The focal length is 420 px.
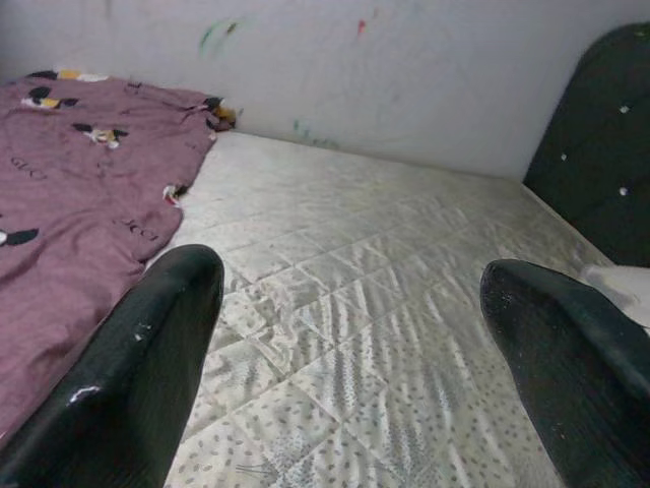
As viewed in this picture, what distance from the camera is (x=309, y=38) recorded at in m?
1.247

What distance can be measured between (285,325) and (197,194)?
444 mm

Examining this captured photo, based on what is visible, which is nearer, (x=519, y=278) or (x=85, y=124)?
(x=519, y=278)

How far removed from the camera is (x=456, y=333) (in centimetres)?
70.9

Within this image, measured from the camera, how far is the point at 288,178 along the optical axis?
112.1 centimetres

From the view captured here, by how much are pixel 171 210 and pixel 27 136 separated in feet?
1.422

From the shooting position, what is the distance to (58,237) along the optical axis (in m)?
0.680

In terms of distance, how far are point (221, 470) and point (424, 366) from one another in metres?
0.323

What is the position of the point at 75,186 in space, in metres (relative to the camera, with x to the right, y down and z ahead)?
(-0.499, -0.116, 0.821)

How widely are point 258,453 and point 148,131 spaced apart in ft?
3.070

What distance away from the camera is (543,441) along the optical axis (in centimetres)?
7.9

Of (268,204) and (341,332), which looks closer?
(341,332)

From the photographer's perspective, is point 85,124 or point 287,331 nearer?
point 287,331

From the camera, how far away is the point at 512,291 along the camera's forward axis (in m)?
0.089

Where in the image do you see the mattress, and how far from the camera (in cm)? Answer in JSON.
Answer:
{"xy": [345, 334], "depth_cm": 65.0}

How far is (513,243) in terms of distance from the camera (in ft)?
3.486

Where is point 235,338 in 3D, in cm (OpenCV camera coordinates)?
(-13.3, 13.5, 60.0)

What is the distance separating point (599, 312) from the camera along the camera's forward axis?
0.225ft
